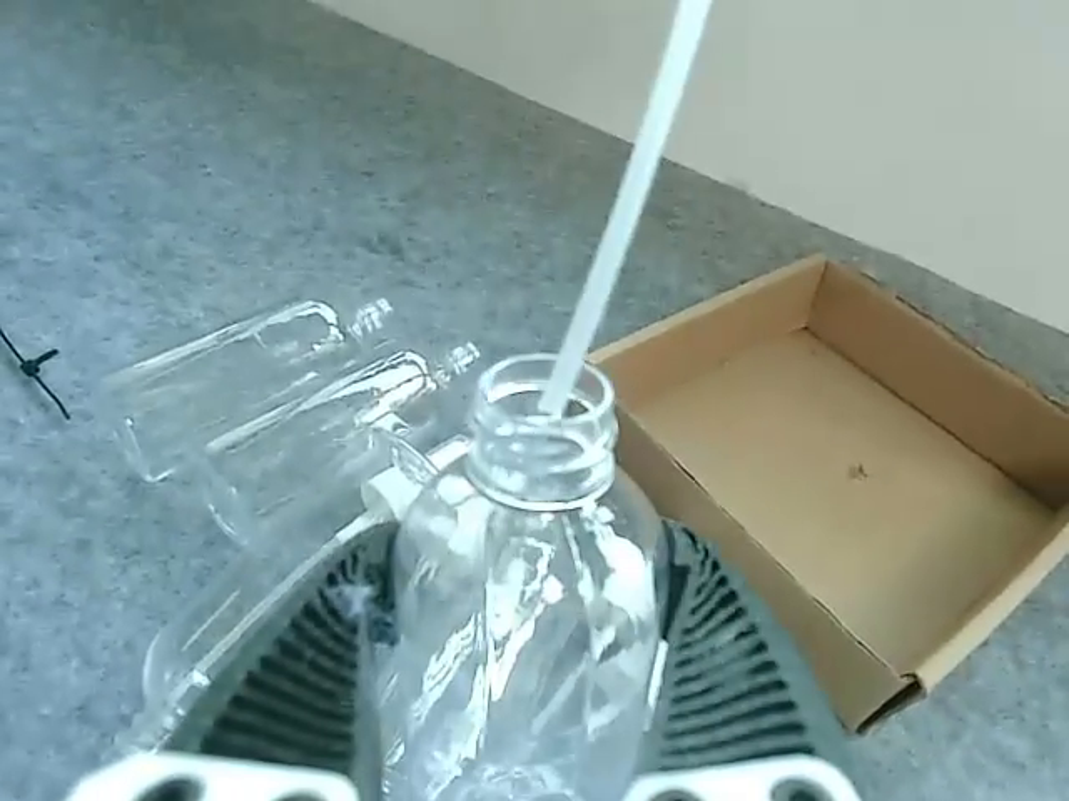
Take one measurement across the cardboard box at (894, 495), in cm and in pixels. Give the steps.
Actual size: about 15.7 cm
Opposite edges: (720, 296), (1001, 618)
Size in pixels = sqrt((1001 - 720)^2 + (618 - 296)^2) = 427 px
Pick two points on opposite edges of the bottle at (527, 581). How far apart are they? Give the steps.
Actual size: about 3.9 cm
Opposite edges: (394, 571), (654, 591)
Size in pixels = sqrt((654 - 394)^2 + (591 - 571)^2) = 261 px
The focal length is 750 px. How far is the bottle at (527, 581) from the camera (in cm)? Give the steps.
Distance from the camera = focal length * actual size / size in pixels = 750 * 3.9 / 261 = 11.2 cm
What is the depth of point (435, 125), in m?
0.48
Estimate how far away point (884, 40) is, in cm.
39.0
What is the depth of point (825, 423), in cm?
33.2
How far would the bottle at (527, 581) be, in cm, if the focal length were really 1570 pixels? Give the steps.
Distance from the camera = focal length * actual size / size in pixels = 1570 * 3.9 / 261 = 23.5 cm
